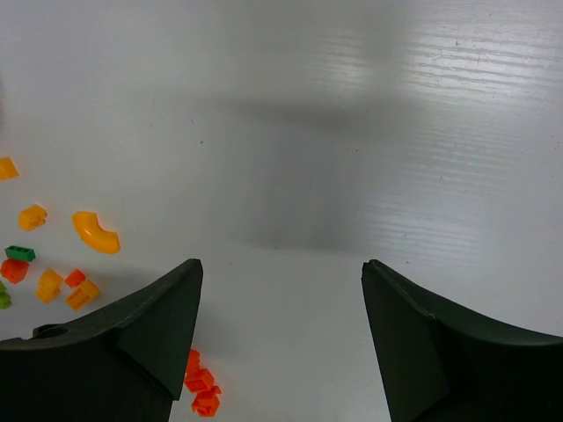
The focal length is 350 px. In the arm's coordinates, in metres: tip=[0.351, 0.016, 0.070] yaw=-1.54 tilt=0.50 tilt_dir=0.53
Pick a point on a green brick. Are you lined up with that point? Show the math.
Green brick: at (16, 252)
Where the gripper would land: (316, 195)
Offset right in the image ≈ -0.271 m
Offset up in the image ≈ -0.075 m
Image right, in the arm's axes = (cos(yaw), sin(yaw)) = (cos(-1.54), sin(-1.54)) = (0.031, -1.000)
Image up, in the arm's axes = (-sin(yaw), cos(yaw)) = (1.000, 0.031)
Move = offset right × image right + offset up × image up = -0.271 × (0.031, -1.000) + (-0.075) × (1.000, 0.031) = (-0.083, 0.269) m
New position = tip + move = (0.351, 0.016) + (-0.083, 0.269) = (0.268, 0.285) m
Length of the move = √((-0.083)² + 0.269²) = 0.282 m
Lined up (within 0.02 m)? 0.282 ≥ 0.02, so no
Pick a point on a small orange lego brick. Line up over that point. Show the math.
Small orange lego brick: at (32, 217)
Where the gripper would land: (316, 195)
Offset right in the image ≈ -0.230 m
Offset up in the image ≈ -0.033 m
Image right, in the arm's axes = (cos(yaw), sin(yaw)) = (cos(-1.54), sin(-1.54)) = (0.031, -1.000)
Image up, in the arm's axes = (-sin(yaw), cos(yaw)) = (1.000, 0.031)
Move = offset right × image right + offset up × image up = -0.230 × (0.031, -1.000) + (-0.033) × (1.000, 0.031) = (-0.040, 0.229) m
New position = tip + move = (0.351, 0.016) + (-0.040, 0.229) = (0.311, 0.245) m
Length of the move = √((-0.040)² + 0.229²) = 0.232 m
Lined up to begin with (within 0.02 m)? 0.232 ≥ 0.02, so no
